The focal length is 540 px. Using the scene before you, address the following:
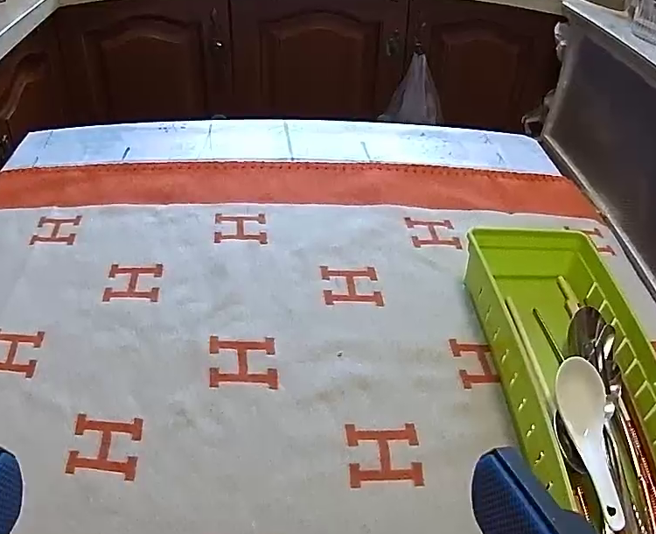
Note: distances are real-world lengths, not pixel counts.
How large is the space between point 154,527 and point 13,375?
0.161m

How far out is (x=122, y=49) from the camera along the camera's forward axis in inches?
39.23

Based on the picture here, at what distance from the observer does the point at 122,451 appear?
0.302 meters

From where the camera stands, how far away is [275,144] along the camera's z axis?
23.62 inches

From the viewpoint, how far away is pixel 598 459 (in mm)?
302

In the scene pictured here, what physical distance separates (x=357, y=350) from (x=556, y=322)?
6.84 inches

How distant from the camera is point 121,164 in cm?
54.6

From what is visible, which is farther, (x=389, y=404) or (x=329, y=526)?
(x=389, y=404)

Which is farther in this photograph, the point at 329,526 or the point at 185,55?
the point at 185,55

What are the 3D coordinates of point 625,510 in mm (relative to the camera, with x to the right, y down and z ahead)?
(201, 151, 286)

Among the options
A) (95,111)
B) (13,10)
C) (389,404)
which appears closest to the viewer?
(389,404)

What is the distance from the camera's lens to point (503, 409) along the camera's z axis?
13.82 inches

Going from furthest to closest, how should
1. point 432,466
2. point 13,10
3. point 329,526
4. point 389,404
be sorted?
point 13,10 > point 389,404 > point 432,466 > point 329,526

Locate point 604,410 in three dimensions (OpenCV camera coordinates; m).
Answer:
(0.195, 0.093, 0.328)

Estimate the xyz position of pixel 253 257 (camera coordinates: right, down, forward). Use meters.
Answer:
(-0.062, -0.008, 0.447)

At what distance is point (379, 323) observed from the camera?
1.322 feet

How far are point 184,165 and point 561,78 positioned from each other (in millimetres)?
929

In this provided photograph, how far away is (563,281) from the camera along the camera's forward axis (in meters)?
0.450

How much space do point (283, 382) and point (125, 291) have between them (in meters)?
0.153

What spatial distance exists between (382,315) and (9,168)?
18.25 inches

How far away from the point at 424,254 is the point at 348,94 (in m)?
0.764

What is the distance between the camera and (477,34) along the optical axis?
107.5 centimetres

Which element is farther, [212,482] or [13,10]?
[13,10]
